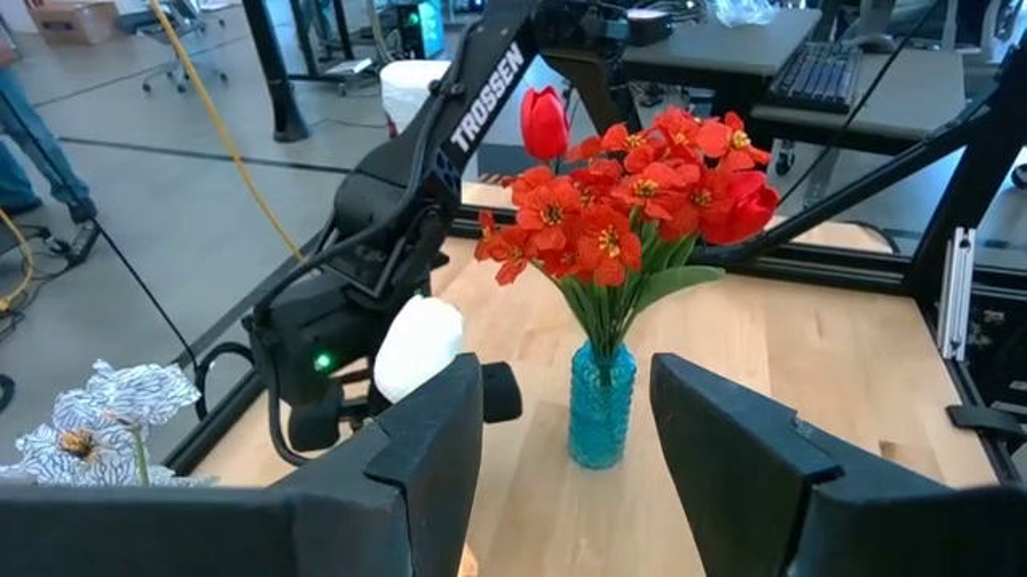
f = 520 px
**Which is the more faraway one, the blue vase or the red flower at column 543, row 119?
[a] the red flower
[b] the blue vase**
[b] the blue vase

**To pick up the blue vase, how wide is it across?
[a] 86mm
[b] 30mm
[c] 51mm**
[c] 51mm

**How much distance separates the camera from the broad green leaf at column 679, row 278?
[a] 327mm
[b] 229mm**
[a] 327mm

